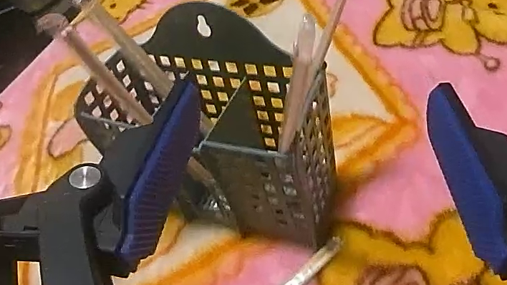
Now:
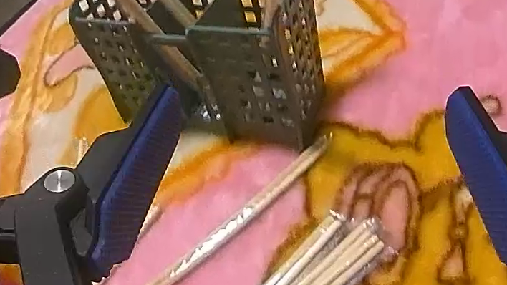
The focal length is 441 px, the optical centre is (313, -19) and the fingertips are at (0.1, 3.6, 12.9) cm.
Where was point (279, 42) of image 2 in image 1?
[296, 163]
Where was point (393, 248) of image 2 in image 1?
out of view
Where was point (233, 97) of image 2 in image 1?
[244, 190]
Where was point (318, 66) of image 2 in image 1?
[331, 156]
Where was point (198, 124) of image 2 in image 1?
[209, 217]
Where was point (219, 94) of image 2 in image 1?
[228, 188]
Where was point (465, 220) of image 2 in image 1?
out of view
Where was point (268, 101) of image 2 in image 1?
[279, 196]
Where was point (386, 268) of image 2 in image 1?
out of view
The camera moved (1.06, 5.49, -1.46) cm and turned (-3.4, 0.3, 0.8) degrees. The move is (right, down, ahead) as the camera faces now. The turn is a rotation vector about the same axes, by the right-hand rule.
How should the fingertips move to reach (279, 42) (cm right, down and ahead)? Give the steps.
Match in image 1: (296, 163)
Lens distortion: too large to triangulate
Estimated depth ≈ 25.6 cm
Right of the camera = (x - centre x) × depth / focal length = (279 - 313) × 25.6 / 441 = -2.0 cm
Down from the camera = (y - centre y) × depth / focal length = (42 - (-19)) × 25.6 / 441 = 3.5 cm
Offset = (right, down, depth) - fingertips = (-2.0, 3.5, 25.6) - (0.1, 3.6, 12.9) = (-2.1, -0.1, 12.7) cm
Between the fingers? no
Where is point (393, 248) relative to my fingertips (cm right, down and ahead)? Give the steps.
Match in image 1: out of view, so can't triangulate
Estimated depth ≈ 22.2 cm
Right of the camera ≈ 4.7 cm
Down from the camera ≈ 15.8 cm
Offset = (right, down, depth) - fingertips = (4.7, 15.8, 22.2) - (0.1, 3.6, 12.9) = (4.6, 12.2, 9.3) cm
Between the fingers? no
